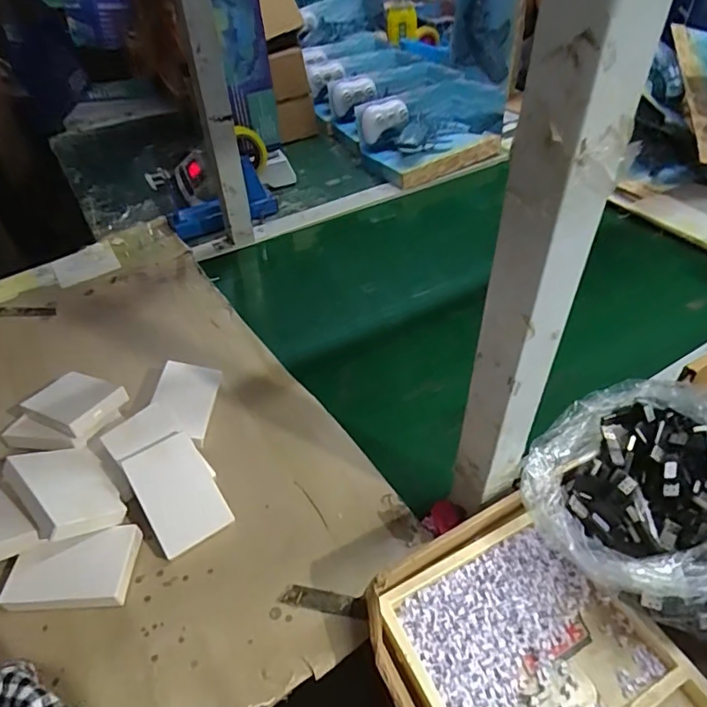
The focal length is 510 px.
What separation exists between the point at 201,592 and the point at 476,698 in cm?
26.2

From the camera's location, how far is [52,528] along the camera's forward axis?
18.48 inches

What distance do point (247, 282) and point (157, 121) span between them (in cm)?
73.6

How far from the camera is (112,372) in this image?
2.361 feet

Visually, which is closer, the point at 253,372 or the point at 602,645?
the point at 602,645

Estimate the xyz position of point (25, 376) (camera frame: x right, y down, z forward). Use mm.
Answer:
(-466, 33, 732)

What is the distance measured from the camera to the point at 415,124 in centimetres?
108.2

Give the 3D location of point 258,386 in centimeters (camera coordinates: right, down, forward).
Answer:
(-12.5, 4.4, 68.1)

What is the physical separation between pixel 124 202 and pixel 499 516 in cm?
101.4

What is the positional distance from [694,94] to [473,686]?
1039mm

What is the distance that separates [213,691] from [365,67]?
141.1 cm

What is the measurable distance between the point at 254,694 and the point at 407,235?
38.89 inches

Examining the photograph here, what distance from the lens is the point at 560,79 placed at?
0.791 ft

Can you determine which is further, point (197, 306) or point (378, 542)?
point (197, 306)

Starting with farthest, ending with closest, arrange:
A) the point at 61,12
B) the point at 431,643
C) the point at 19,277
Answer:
the point at 61,12 > the point at 19,277 > the point at 431,643

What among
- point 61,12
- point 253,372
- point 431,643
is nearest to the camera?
point 431,643

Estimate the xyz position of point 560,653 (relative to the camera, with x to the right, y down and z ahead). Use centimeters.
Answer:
(17.3, 25.0, 42.9)

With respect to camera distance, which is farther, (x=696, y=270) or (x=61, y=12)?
(x=61, y=12)

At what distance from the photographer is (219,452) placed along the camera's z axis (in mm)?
602

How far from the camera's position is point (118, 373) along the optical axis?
718 mm

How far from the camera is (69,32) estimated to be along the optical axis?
1615 mm

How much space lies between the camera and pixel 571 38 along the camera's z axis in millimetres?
228

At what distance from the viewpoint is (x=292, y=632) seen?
18.23 inches
